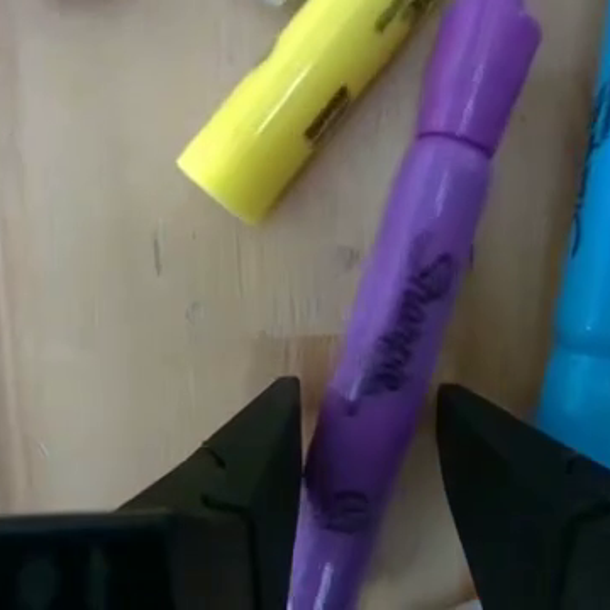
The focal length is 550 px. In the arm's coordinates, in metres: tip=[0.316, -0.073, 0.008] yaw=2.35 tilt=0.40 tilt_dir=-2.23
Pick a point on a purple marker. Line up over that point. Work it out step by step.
Purple marker: pixel (397, 322)
Where the gripper would land: (375, 405)
Gap right in the picture ≈ 0.004 m
Gap up in the picture ≈ 0.016 m
Picture right, in the arm's axes = (cos(yaw), sin(yaw)) = (cos(2.35), sin(2.35)) = (-0.703, 0.711)
Picture up, in the arm's axes = (-sin(yaw), cos(yaw)) = (-0.711, -0.703)
Move = gap right * picture right + gap up * picture up = 0.004 * (-0.703, 0.711) + 0.016 * (-0.711, -0.703) = (-0.014, -0.008) m
New position = tip + move = (0.316, -0.073) + (-0.014, -0.008) = (0.302, -0.081) m
Length of the move = sqrt((-0.014)^2 + (-0.008)^2) = 0.016 m
Lined up before moving (within 0.02 m)? 0.016 < 0.02, so yes
